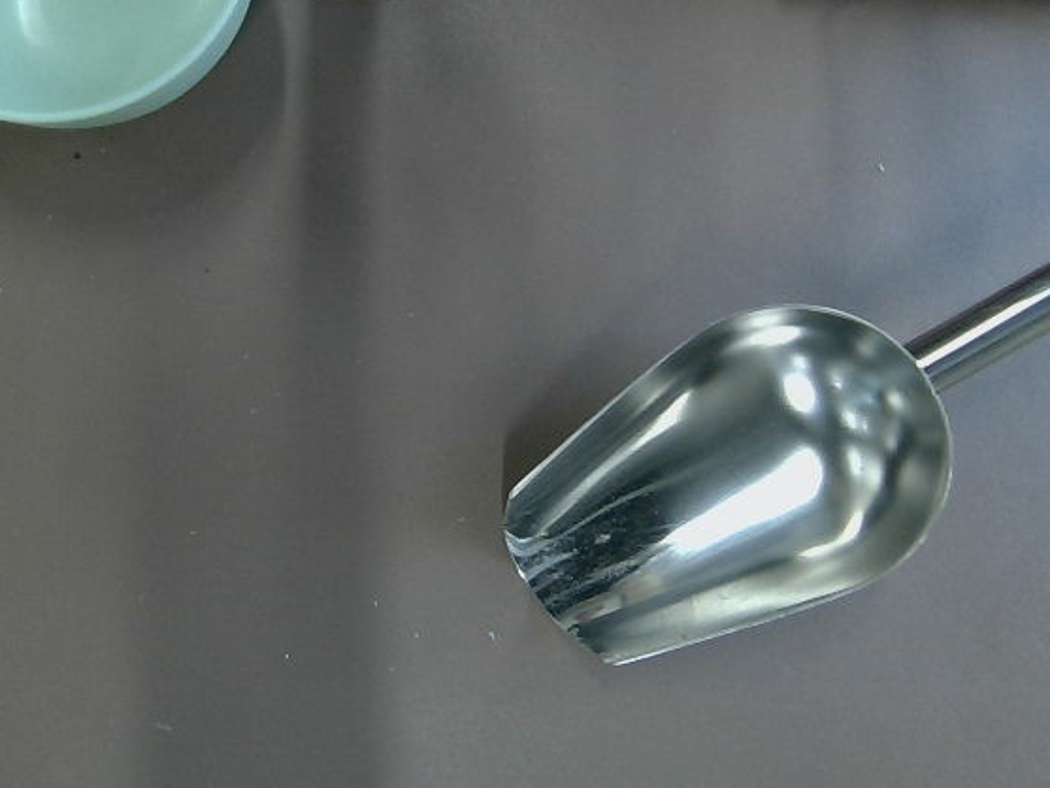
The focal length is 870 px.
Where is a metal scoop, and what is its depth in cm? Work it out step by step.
Location: (762, 476)
Edge pixels: (748, 314), (841, 593)
Size in the image = sqrt((841 - 748)**2 + (593 - 314)**2) = 294 px
Physical size ~ 9.8 cm
Depth = focal length * physical size / size in the image = 870 * 9.8 / 294 = 29.0 cm
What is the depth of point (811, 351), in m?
0.288
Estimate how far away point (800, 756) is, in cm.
31.6
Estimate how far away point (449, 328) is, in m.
0.325
